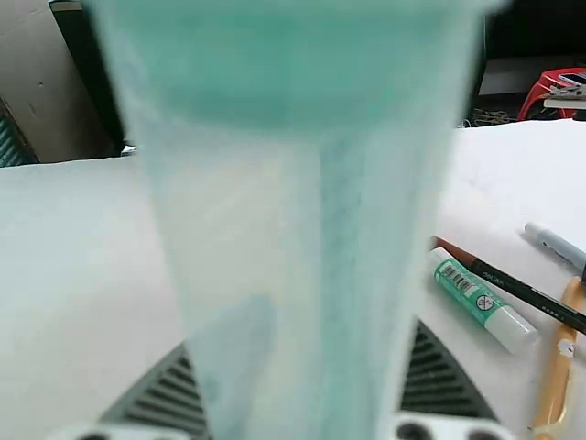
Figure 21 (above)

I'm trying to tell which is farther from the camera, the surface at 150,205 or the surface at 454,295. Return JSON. {"result": "surface at 150,205"}
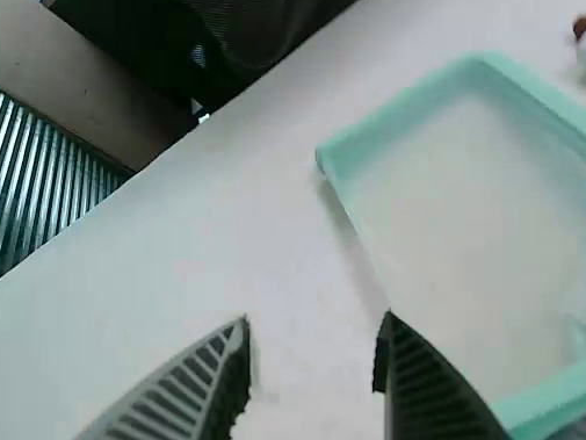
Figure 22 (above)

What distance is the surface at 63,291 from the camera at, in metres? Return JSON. {"result_m": 0.397}
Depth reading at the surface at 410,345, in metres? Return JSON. {"result_m": 0.120}
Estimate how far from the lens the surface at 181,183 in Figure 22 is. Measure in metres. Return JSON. {"result_m": 0.402}
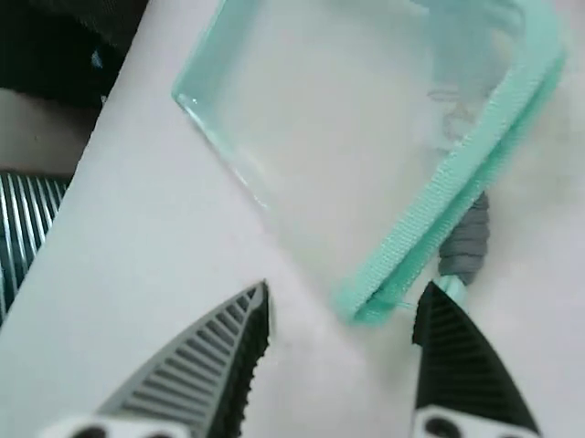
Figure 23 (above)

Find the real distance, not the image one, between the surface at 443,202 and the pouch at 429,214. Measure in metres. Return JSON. {"result_m": 0.006}
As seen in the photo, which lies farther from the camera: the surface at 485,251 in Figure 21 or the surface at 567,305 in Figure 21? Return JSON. {"result": "surface at 485,251 in Figure 21"}
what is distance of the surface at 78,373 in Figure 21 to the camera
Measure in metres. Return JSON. {"result_m": 0.214}
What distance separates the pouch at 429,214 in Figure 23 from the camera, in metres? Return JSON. {"result_m": 0.128}
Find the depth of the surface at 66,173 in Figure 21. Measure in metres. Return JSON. {"result_m": 0.335}
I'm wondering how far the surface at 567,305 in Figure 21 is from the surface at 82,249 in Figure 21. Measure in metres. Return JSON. {"result_m": 0.305}
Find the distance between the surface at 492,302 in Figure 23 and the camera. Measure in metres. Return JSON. {"result_m": 0.145}
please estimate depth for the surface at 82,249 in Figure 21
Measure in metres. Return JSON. {"result_m": 0.278}
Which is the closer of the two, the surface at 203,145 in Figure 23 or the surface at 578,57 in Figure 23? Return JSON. {"result": "surface at 578,57 in Figure 23"}
